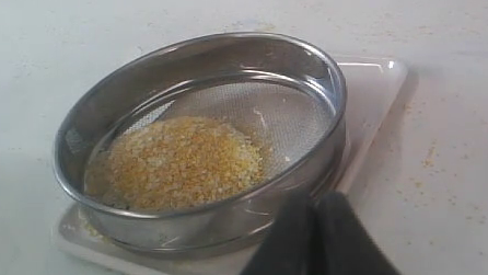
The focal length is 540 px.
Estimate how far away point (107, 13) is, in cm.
71.9
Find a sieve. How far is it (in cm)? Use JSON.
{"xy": [275, 86], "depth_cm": 46.9}
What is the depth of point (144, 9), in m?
0.71
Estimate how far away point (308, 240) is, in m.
0.09
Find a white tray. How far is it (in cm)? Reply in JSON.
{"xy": [374, 79], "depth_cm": 46.5}
